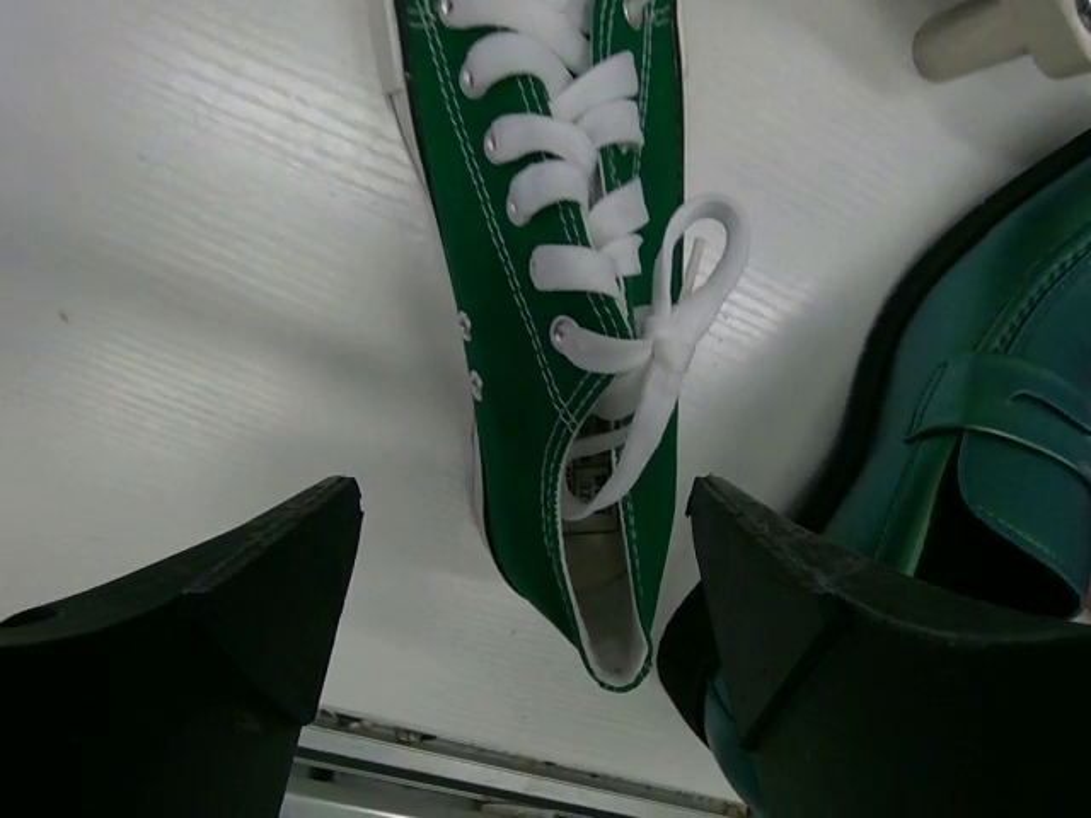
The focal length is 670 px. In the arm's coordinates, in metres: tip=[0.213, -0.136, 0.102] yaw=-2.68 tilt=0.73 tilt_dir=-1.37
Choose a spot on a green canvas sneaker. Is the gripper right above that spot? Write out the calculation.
Green canvas sneaker: pixel (539, 106)
Spot straight below the gripper: (493, 445)
Error right in the picture: about 0.011 m
Error up in the picture: about 0.089 m
Picture right, in the arm's axes = (cos(yaw), sin(yaw)) = (cos(-2.68), sin(-2.68)) = (-0.895, -0.445)
Picture up, in the arm's axes = (-sin(yaw), cos(yaw)) = (0.445, -0.895)
Move = error right * picture right + error up * picture up = 0.011 * (-0.895, -0.445) + 0.089 * (0.445, -0.895) = (0.030, -0.085) m
Goal = tip + move = (0.213, -0.136) + (0.030, -0.085) = (0.243, -0.221) m
Length of the move = sqrt(0.030^2 + (-0.085)^2) = 0.090 m
Lined up (within 0.02 m)? 0.090 >= 0.02, so no
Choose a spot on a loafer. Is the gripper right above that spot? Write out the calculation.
Loafer: pixel (952, 481)
Spot straight below the gripper: (493, 445)
Error right in the picture: about 0.132 m
Error up in the picture: about -0.012 m
Picture right, in the arm's axes = (cos(yaw), sin(yaw)) = (cos(-2.68), sin(-2.68)) = (-0.895, -0.445)
Picture up, in the arm's axes = (-sin(yaw), cos(yaw)) = (0.445, -0.895)
Move = error right * picture right + error up * picture up = 0.132 * (-0.895, -0.445) + (-0.012) * (0.445, -0.895) = (-0.123, -0.048) m
Goal = tip + move = (0.213, -0.136) + (-0.123, -0.048) = (0.090, -0.184) m
Length of the move = sqrt((-0.123)^2 + (-0.048)^2) = 0.132 m
Lined up (within 0.02 m)? 0.132 >= 0.02, so no
